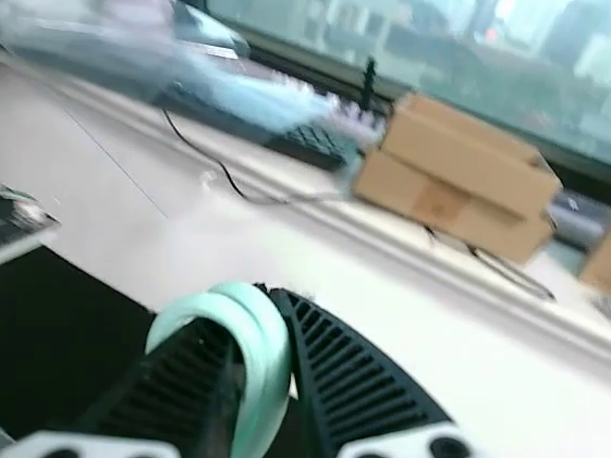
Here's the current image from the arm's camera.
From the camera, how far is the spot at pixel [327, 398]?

around 3.8 inches

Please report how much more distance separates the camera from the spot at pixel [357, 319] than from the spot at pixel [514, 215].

around 3.1 inches

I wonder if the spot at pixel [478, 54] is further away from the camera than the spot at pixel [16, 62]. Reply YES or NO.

YES

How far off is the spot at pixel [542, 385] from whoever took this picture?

around 20.2 inches

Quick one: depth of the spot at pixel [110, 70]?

around 22.5 inches

